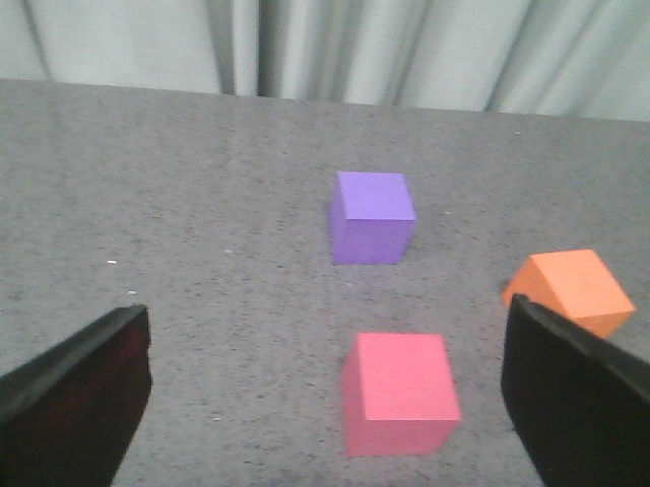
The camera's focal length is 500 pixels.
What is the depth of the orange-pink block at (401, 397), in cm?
32.8
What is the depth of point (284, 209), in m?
0.488
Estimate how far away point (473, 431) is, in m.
0.358
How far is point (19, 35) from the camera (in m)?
0.547
